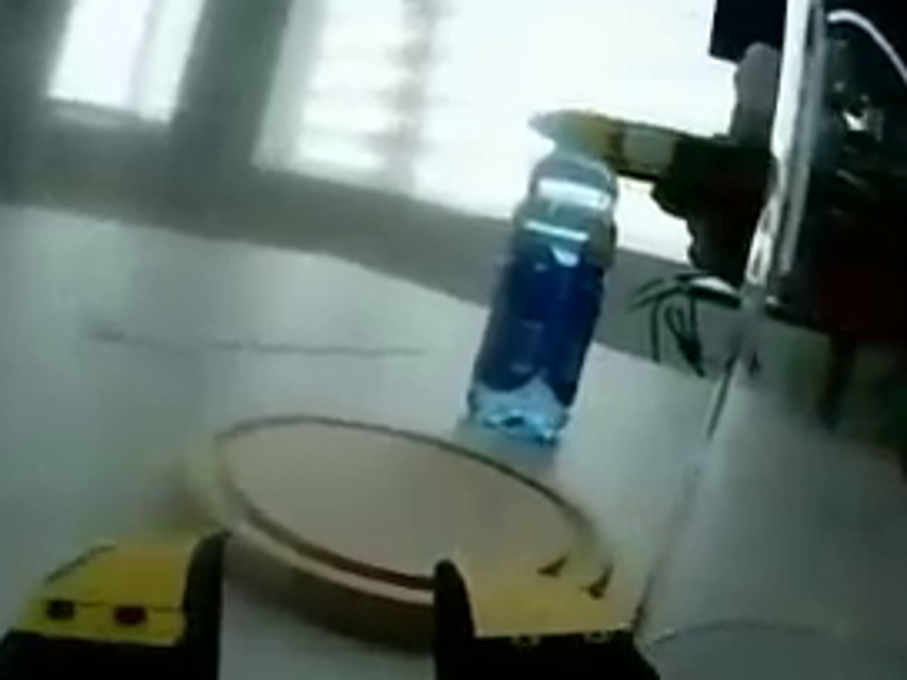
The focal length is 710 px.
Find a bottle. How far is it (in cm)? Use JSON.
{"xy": [551, 288], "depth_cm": 43.1}
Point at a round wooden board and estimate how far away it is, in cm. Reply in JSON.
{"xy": [345, 515], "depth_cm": 23.5}
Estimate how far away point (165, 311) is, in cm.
56.4
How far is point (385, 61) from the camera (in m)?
2.08
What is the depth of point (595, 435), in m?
0.48
